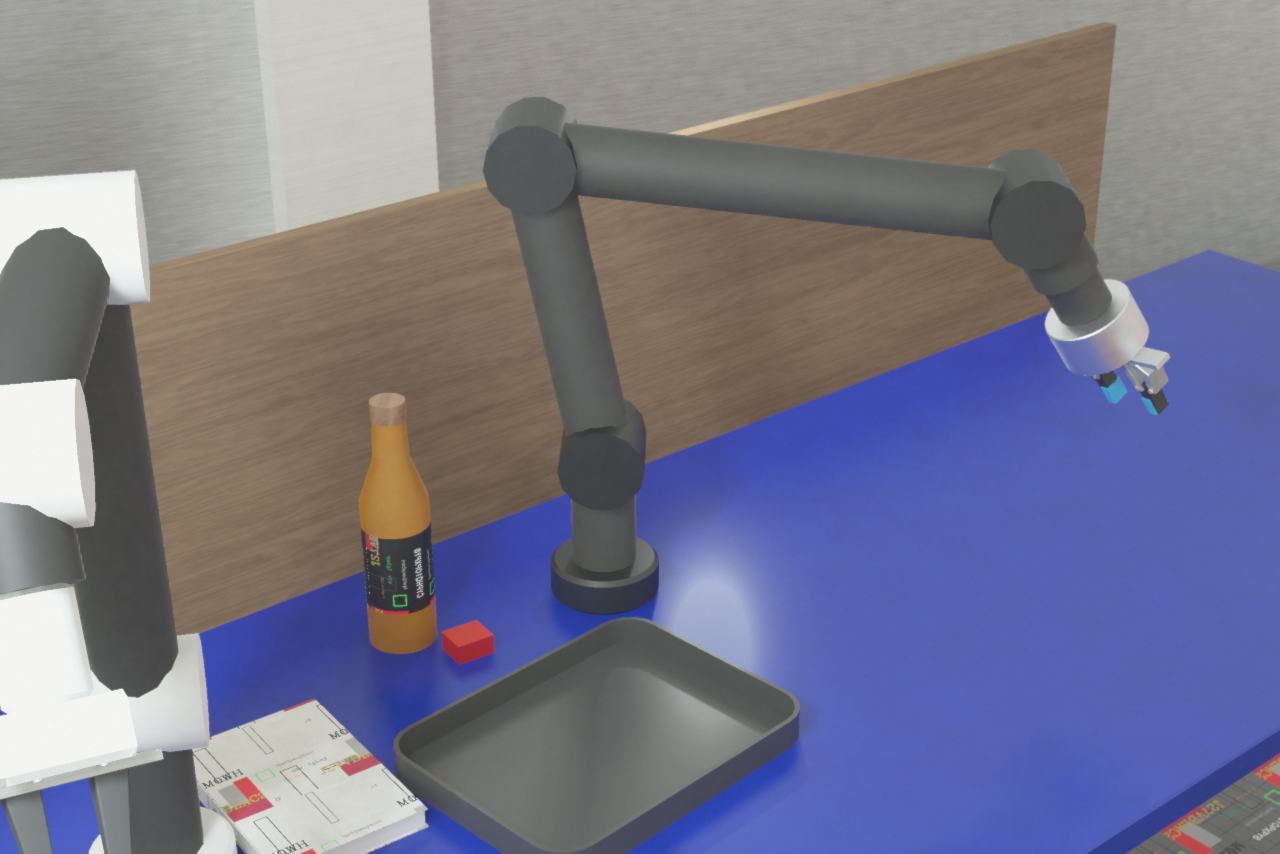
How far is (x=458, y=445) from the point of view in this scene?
209.2 cm

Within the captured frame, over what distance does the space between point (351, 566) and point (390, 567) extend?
1.389 feet

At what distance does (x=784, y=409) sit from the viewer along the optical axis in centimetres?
241.9

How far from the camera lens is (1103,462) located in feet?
6.569

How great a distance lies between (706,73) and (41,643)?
10.510ft

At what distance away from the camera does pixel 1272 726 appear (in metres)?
1.572

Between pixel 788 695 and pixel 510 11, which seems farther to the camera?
pixel 510 11

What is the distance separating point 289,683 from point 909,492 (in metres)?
0.667

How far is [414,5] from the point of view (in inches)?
135.49

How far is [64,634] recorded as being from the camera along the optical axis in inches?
38.86

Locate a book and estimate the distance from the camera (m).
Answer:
(303,787), 1.478 m

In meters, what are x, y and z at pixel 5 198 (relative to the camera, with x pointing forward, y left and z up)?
(1.111, 0.367, 0.132)

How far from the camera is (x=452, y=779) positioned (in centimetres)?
150.9

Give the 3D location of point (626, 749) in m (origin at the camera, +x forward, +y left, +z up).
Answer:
(1.544, 0.011, -0.259)

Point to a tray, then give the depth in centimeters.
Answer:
(596,742), 155.3 centimeters

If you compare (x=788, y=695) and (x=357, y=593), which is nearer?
(x=788, y=695)

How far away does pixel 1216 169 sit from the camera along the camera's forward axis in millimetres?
4747

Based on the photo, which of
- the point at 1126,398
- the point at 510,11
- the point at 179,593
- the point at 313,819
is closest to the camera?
the point at 313,819

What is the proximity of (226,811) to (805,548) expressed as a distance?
63.7 cm
